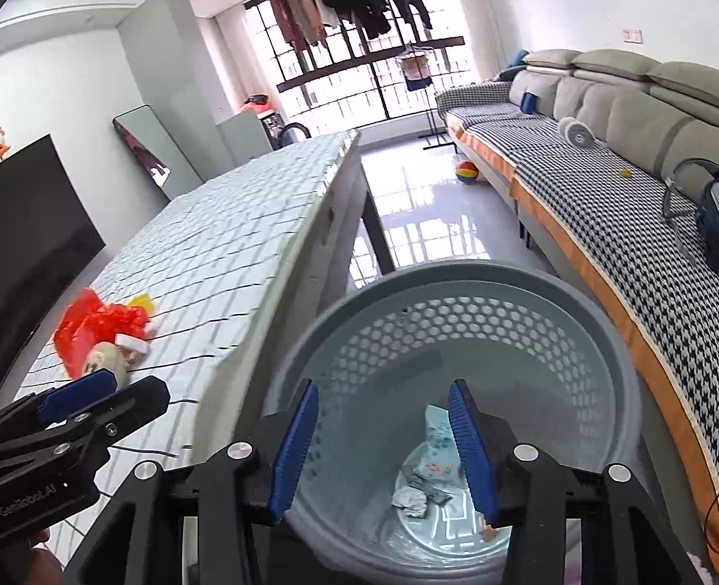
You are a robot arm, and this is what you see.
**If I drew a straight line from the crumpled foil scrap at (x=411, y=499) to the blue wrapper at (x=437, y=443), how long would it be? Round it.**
3 in

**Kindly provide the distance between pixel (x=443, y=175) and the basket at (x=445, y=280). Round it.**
92 in

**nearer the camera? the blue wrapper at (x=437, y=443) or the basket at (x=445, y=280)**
the basket

